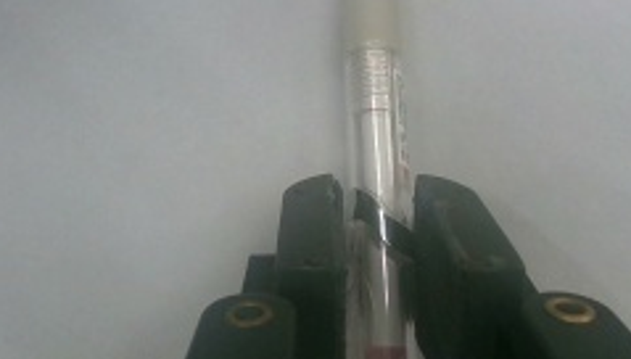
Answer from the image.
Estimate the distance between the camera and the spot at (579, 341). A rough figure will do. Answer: 0.06 metres
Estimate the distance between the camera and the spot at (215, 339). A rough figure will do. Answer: 0.07 metres
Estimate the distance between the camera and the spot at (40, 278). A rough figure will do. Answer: 0.11 metres
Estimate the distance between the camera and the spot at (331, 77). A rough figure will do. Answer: 0.12 metres
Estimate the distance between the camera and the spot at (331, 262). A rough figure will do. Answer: 0.07 metres
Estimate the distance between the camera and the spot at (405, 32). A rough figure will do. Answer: 0.13 metres
